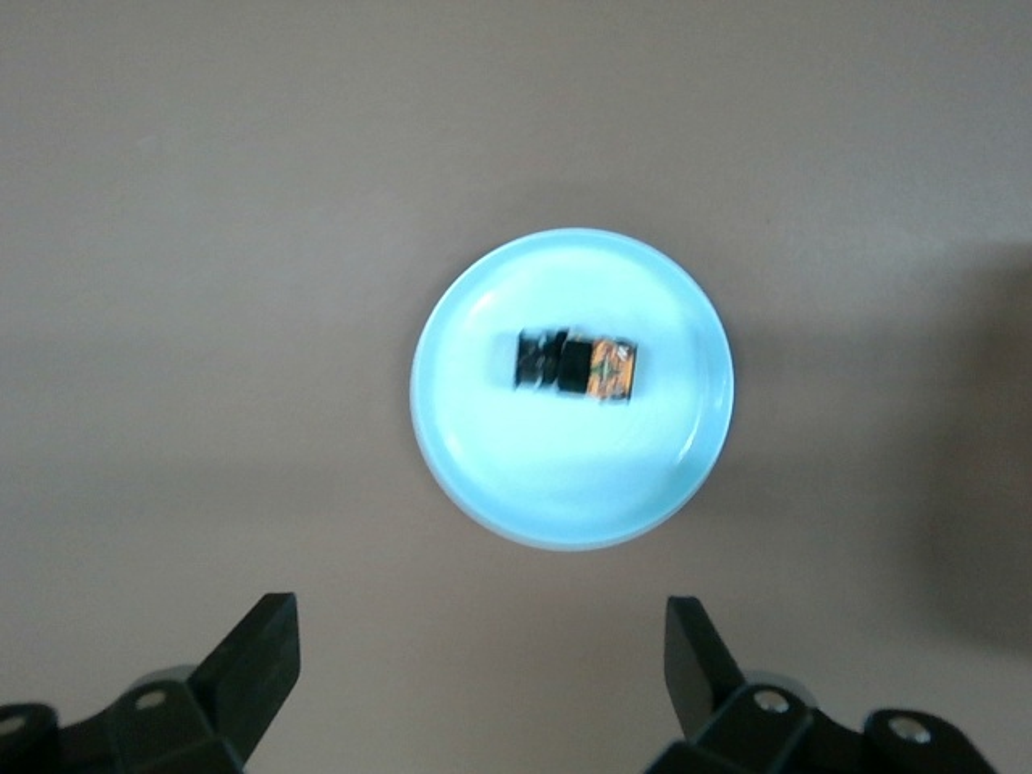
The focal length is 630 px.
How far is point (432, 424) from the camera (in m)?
0.37
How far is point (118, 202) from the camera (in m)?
0.37
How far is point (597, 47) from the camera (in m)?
0.35
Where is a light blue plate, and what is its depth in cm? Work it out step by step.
Position in the image: (560, 471)
Opposite edges: (411, 389), (732, 389)
Apparent span = 732 - 411 = 321 px
Real span: about 18.7 cm
Distance from the camera = focal length * real span / apparent span = 630 * 18.7 / 321 = 36.7 cm
